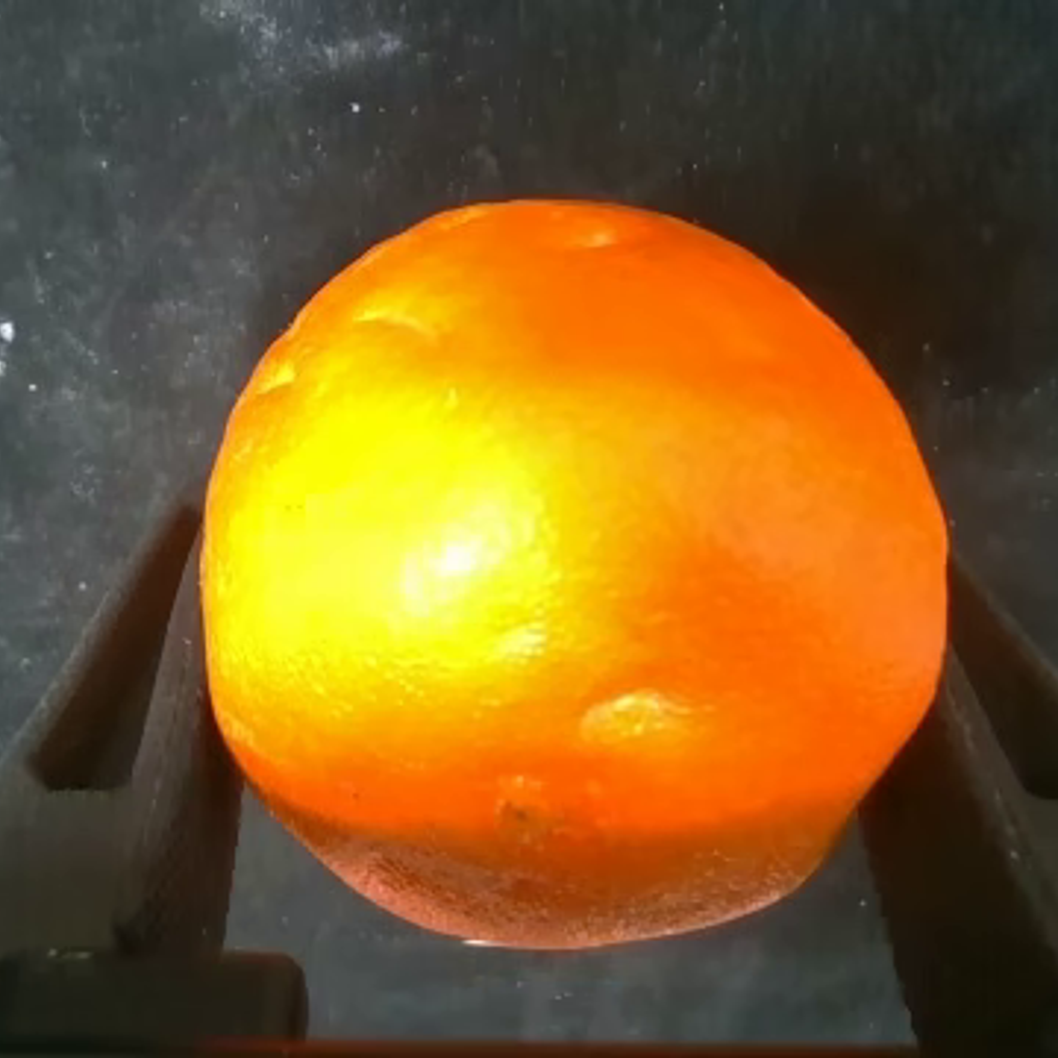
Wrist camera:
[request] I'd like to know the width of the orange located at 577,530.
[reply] approx. 2.4 inches
